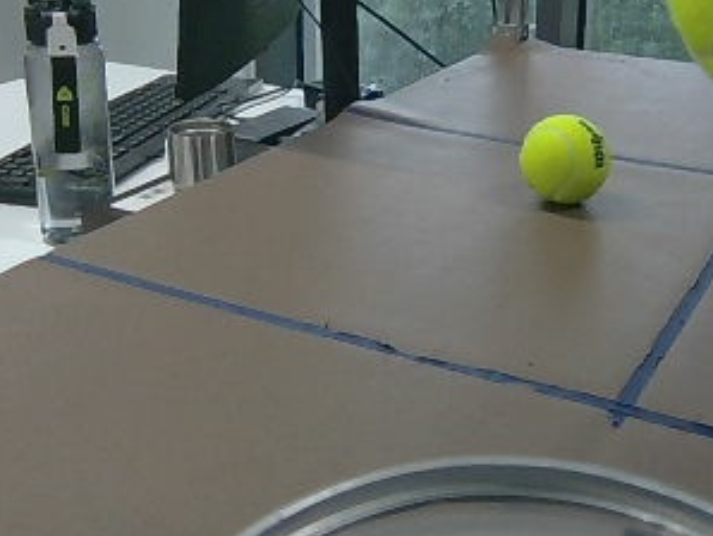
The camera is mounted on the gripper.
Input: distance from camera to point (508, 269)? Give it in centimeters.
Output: About 73.2 cm
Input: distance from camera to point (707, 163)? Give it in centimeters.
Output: About 94.1 cm
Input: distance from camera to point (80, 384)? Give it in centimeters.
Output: About 60.2 cm
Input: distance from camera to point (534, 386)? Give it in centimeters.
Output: About 59.3 cm
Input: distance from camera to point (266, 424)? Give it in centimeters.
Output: About 56.1 cm
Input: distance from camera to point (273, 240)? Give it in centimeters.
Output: About 78.6 cm
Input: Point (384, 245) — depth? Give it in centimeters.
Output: About 77.5 cm
